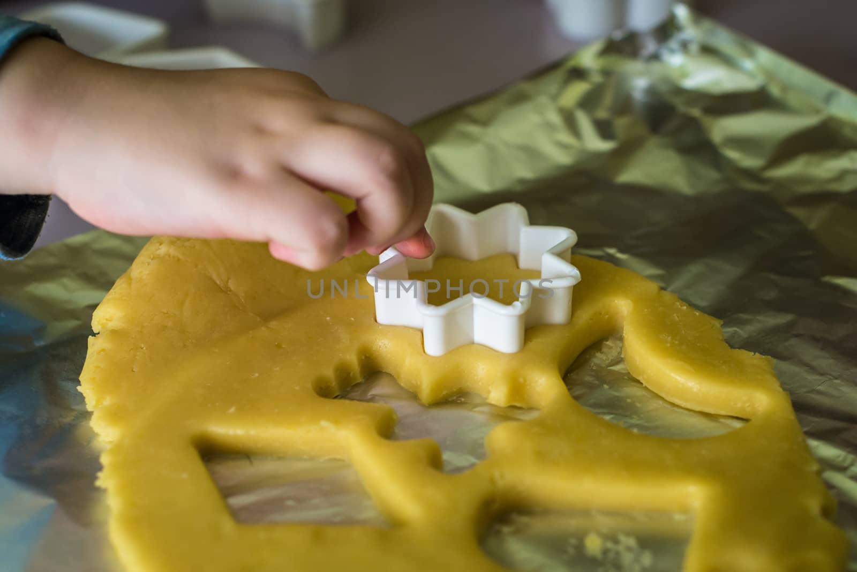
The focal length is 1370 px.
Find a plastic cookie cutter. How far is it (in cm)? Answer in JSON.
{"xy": [471, 306], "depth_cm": 34.5}
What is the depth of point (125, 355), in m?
0.350
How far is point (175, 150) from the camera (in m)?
0.315
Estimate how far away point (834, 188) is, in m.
0.421
